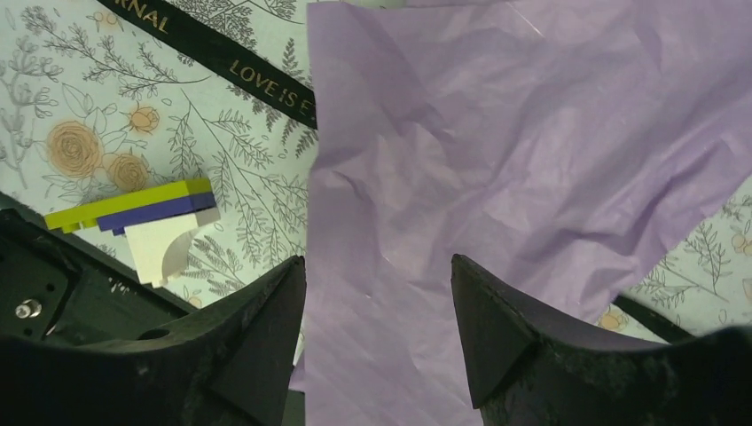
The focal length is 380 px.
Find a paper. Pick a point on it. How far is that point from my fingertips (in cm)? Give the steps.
Where the fingertips would meet: at (377, 264), depth: about 14.9 cm
Paper: at (536, 130), depth: about 21.4 cm
Ahead = object depth - fingertip depth = 21.4 - 14.9 = 6.5 cm
Right of the fingertips: about 8.9 cm
Down from the fingertips: about -6.7 cm
Straight-line distance = sqrt(ahead^2 + right^2 + down^2) = sqrt(6.5^2 + 8.9^2 + (-6.7)^2) = 12.9 cm
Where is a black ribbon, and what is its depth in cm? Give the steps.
Position in the image: (170, 26)
Edge pixels: (205, 65), (223, 36)
Size in pixels = sqrt((223 - 205)^2 + (65 - 36)^2) = 34 px
Actual size: about 2.3 cm
Distance = focal length * actual size / size in pixels = 380 * 2.3 / 34 = 25.7 cm
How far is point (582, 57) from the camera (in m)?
0.206
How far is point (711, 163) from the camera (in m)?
0.200
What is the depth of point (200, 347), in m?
0.067
